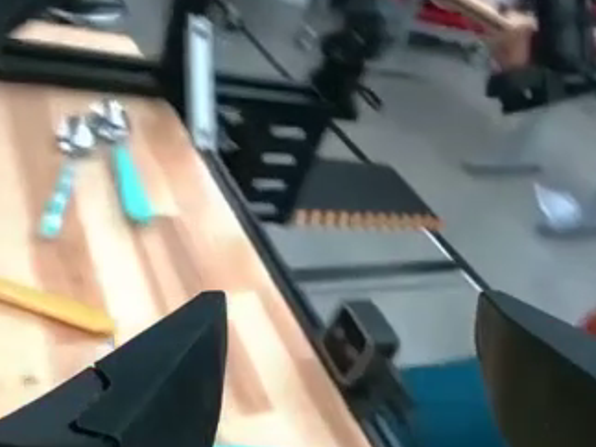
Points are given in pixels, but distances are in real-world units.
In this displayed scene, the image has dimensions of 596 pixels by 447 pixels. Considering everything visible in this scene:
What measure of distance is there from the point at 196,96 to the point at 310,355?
0.339 metres

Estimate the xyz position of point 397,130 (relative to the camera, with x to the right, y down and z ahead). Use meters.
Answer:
(0.558, -0.523, 3.347)

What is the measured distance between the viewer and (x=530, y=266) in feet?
8.396

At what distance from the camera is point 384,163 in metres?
2.911

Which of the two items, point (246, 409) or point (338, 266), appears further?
point (338, 266)

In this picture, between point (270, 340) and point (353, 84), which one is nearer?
point (270, 340)

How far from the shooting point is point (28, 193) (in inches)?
19.05

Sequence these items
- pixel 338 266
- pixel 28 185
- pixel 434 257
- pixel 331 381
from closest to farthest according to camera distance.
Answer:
pixel 331 381 < pixel 28 185 < pixel 338 266 < pixel 434 257

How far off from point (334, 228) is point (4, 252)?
1908mm

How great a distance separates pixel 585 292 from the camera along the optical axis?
253.8 centimetres

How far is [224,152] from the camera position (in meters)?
0.788

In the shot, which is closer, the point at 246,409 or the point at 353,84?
the point at 246,409

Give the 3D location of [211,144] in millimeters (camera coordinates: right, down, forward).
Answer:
(-94, -85, 647)

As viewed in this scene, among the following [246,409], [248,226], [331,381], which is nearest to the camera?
[246,409]

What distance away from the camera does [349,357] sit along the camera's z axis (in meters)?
0.412

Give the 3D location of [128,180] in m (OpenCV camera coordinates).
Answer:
(-0.150, -0.039, 0.528)

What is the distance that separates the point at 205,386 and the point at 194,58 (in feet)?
2.009

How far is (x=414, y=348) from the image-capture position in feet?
6.184

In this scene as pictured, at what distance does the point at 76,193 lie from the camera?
505 millimetres

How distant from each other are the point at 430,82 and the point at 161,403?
448.4 centimetres

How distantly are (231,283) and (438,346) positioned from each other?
1.579 metres

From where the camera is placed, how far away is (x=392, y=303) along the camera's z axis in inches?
80.00
